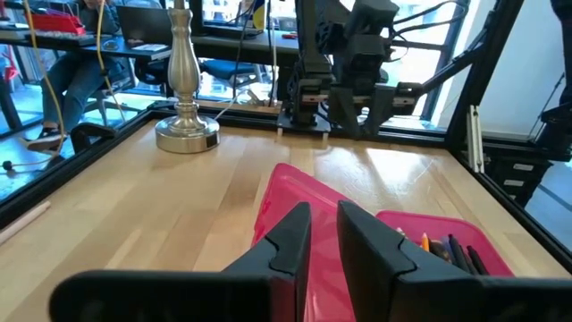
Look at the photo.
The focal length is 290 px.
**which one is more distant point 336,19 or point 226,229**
point 336,19

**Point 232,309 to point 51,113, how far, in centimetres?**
~291.3 cm

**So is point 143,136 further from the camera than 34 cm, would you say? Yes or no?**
yes

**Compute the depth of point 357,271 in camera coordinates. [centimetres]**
~8.0 cm

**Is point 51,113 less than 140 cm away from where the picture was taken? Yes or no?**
no

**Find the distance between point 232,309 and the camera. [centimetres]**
~3.6 cm

